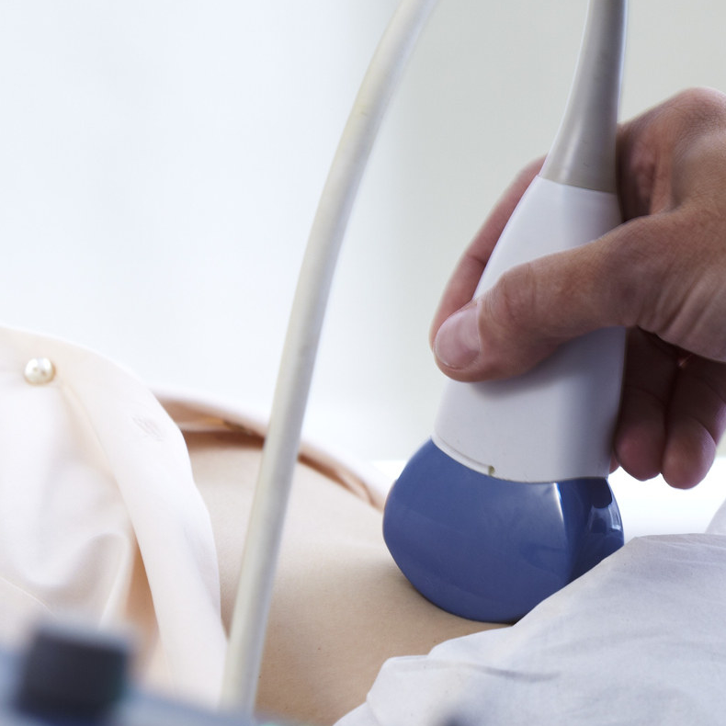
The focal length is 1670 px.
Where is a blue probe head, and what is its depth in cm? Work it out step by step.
Pixel: (494, 535)
Edges: (383, 528), (623, 542)
Size in pixels = √((623 - 383)² + (542 - 528)²) = 240 px
Actual size ≈ 7.5 cm
Depth = focal length · actual size / size in pixels = 1670 · 7.5 / 240 = 52.2 cm
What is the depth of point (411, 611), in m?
0.540
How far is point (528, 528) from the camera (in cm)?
51.1
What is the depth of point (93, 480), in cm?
53.4
